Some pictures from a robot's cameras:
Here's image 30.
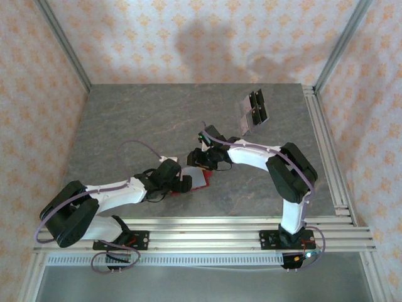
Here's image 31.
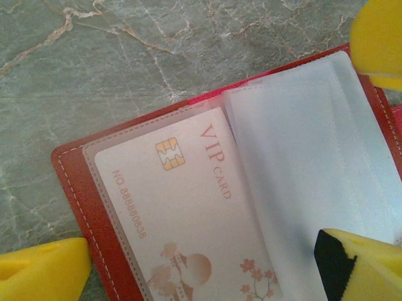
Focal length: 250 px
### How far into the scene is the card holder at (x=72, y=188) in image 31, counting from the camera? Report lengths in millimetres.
95 millimetres

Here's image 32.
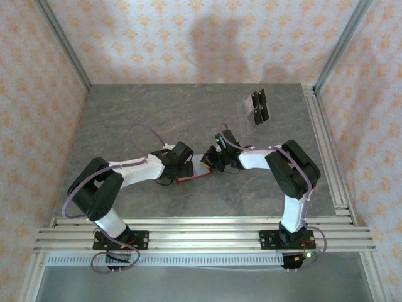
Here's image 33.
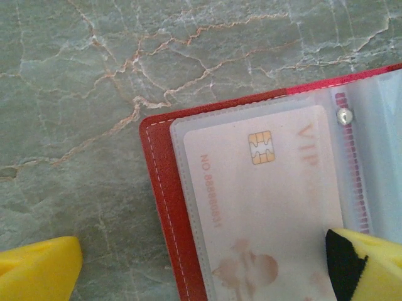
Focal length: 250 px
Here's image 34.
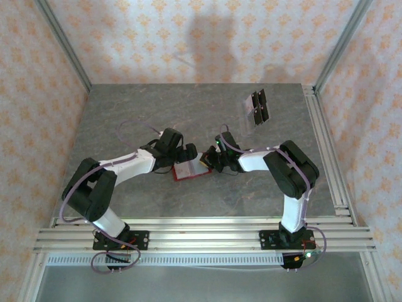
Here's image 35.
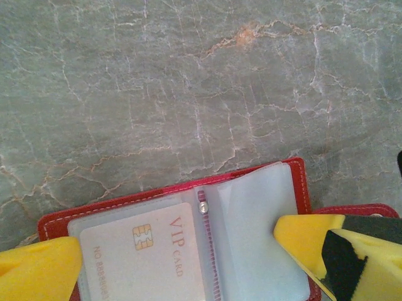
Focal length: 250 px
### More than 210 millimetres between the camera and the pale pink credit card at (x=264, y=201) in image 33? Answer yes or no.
no

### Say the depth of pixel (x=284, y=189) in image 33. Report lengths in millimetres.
98 millimetres

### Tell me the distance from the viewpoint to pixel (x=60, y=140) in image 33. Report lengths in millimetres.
96 millimetres

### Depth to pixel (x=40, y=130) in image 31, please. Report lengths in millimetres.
94 millimetres

